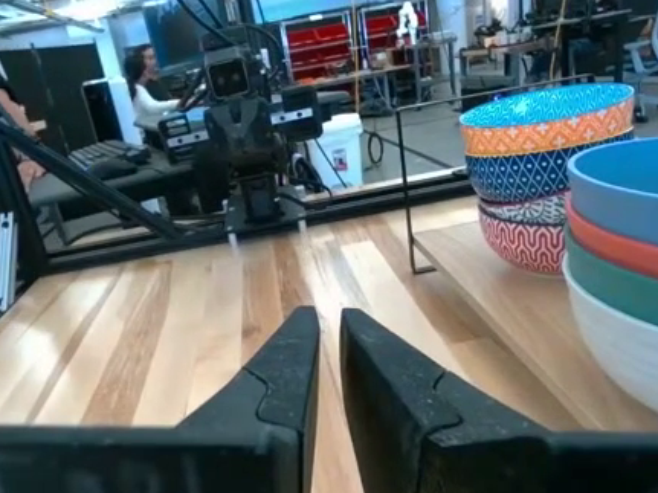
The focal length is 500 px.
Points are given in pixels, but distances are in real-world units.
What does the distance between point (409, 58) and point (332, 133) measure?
2.189 meters

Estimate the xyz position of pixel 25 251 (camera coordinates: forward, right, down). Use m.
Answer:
(0.703, -0.455, 0.007)

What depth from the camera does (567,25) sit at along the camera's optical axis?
14.780 feet

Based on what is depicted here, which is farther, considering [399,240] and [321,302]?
[399,240]

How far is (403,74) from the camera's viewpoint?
5085 mm

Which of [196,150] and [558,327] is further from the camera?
[196,150]

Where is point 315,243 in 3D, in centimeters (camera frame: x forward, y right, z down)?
(69.5, -2.1, -0.4)

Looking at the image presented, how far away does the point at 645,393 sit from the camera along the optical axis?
24.0 centimetres

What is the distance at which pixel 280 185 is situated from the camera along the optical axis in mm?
798

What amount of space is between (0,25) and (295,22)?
2.607 meters

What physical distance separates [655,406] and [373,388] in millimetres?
221

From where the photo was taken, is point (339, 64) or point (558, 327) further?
point (339, 64)

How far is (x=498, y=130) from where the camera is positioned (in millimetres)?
369

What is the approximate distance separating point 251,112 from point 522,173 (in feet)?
0.986

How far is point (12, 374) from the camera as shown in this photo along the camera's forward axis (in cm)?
47.1

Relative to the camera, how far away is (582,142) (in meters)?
0.351

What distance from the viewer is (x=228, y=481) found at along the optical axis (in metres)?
0.035

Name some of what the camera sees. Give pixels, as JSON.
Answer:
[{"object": "person", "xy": [144, 90]}]
